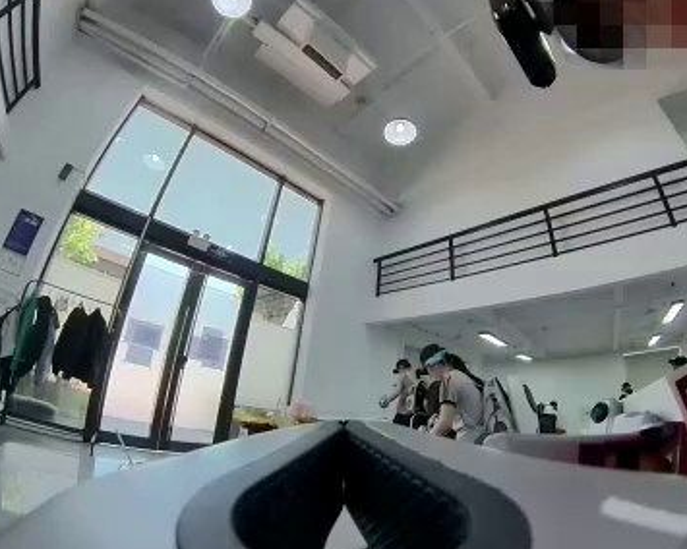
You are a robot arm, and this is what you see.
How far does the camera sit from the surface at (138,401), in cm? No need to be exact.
Roughly 281 centimetres from the viewpoint.
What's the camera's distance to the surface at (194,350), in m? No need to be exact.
3.42 metres from the camera.
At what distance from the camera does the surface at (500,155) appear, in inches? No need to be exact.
The surface at (500,155) sits about 175 inches away.
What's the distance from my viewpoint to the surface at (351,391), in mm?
4624 millimetres, roughly.
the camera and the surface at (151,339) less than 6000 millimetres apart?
yes
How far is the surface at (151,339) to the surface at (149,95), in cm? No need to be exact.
~340 centimetres
